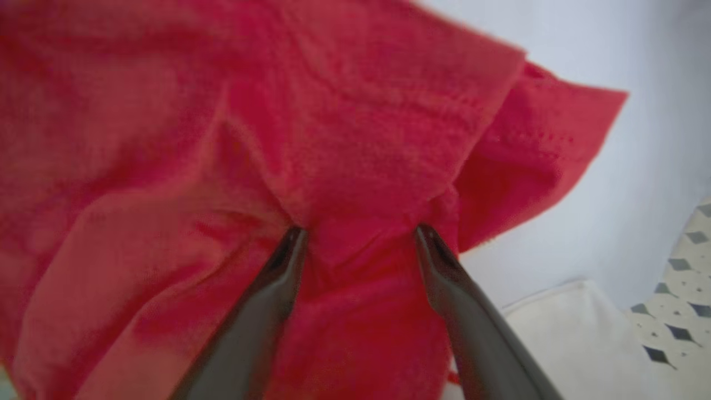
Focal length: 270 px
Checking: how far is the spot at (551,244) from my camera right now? 23.1 centimeters from the camera.
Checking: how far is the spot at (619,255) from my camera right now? 26.0 centimeters from the camera.
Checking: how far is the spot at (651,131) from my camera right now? 21.8 centimeters from the camera.
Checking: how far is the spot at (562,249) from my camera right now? 23.7 centimeters from the camera.
